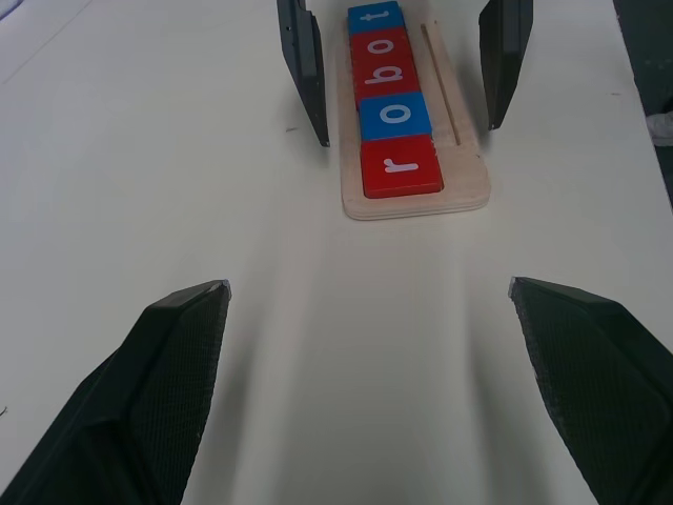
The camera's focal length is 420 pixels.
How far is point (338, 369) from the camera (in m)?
0.151
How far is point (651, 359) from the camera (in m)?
0.064
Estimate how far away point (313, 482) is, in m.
0.131
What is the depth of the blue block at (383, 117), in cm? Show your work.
Real size: about 3.2 cm
Endpoints: (360, 120), (427, 112)
Apparent size = sqrt((427 - 360)^2 + (120 - 112)^2) = 67 px
Depth = focal length * real size / apparent size = 420 * 3.2 / 67 = 20.1 cm
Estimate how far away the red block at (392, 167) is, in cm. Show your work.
Real size: about 3.4 cm
Endpoints: (361, 171), (438, 163)
Apparent size = sqrt((438 - 361)^2 + (171 - 163)^2) = 77 px
Depth = focal length * real size / apparent size = 420 * 3.4 / 77 = 18.5 cm
